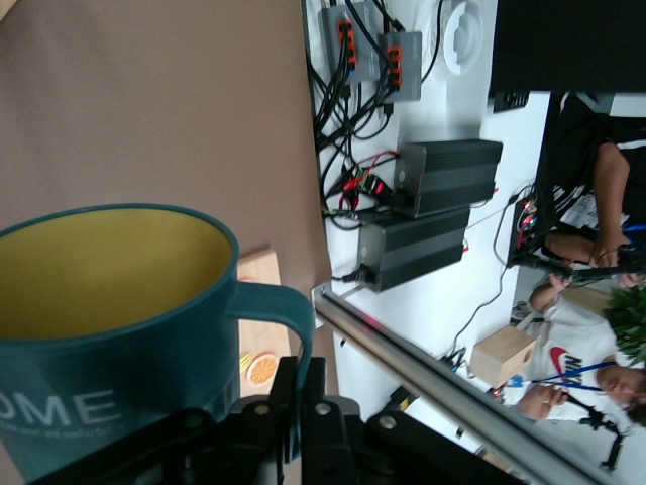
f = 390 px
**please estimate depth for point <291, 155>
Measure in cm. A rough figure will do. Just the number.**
53

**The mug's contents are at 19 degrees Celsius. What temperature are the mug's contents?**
19 degrees Celsius

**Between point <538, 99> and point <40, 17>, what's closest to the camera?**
point <40, 17>

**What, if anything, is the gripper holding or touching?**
The gripper's jaws are around the handle of a teal mug.

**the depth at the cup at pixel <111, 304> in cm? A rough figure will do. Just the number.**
16

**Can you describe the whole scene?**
A teal mug with a yellow inside is close to the camera, at the black gripper, with a plain brown surface and a wooden board behind it. To the right, dark boxes and tangled black cables sit on a white surface beside a metal bar. At the far right are people, one in a white shirt with a red logo, and a green plant.

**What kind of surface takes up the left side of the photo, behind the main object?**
A plain brown surface

